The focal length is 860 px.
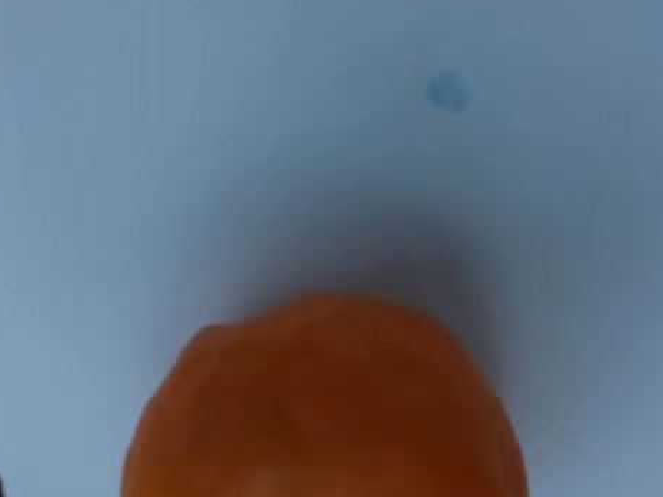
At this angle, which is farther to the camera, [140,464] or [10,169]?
[10,169]

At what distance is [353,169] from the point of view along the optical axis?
0.173 metres

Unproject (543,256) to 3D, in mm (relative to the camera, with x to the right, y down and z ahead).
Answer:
(42, 2, 174)

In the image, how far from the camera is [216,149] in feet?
0.569

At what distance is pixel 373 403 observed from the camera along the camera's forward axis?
130 millimetres

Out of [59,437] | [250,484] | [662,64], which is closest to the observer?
[250,484]

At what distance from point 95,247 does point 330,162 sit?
53mm

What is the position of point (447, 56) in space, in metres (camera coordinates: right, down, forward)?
(0.022, -0.036, 0.167)

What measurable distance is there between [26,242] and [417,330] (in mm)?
85

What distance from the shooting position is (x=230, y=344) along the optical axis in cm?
14.6

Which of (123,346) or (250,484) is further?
(123,346)

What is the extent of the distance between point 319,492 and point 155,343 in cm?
7.5

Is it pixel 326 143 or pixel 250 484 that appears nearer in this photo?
pixel 250 484

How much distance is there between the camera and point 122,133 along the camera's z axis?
174mm

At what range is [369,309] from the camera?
15.9 centimetres

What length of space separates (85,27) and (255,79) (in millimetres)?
34

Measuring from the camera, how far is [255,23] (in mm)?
167

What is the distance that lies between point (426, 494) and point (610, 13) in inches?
3.78

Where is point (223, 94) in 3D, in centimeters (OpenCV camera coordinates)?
(-2.1, -3.0, 17.1)

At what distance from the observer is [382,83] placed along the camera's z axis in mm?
169

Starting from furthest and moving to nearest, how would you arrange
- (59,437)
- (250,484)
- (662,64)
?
(59,437)
(662,64)
(250,484)

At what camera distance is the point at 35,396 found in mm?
189

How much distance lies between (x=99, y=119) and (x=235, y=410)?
0.074 m
